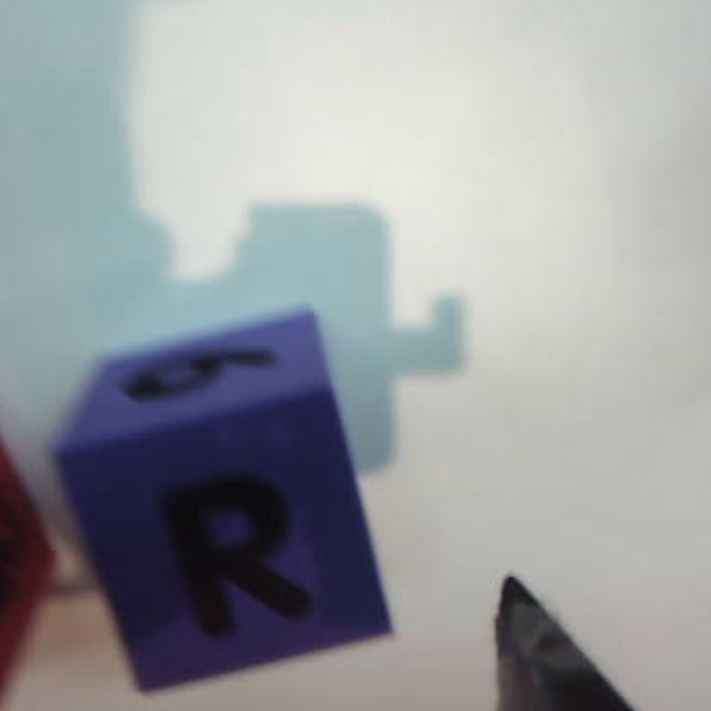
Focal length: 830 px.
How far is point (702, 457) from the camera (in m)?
0.21
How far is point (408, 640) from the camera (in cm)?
21.5
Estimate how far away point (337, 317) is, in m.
0.19
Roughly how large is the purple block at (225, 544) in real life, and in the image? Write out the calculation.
Real size ≈ 6.7 cm
Endpoints: (175, 344), (255, 663)
Apparent size = √((255 − 175)² + (663 − 344)²) = 329 px
